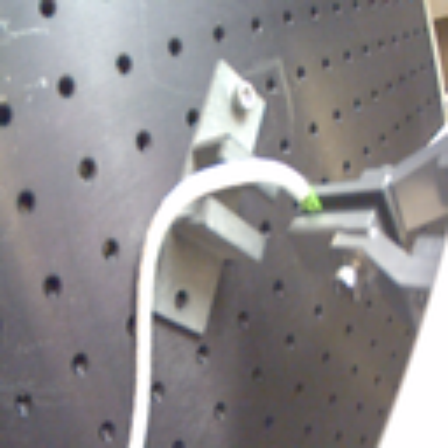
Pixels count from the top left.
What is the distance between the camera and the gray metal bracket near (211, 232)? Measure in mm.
135 mm.
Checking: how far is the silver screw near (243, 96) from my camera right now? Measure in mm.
165 mm.
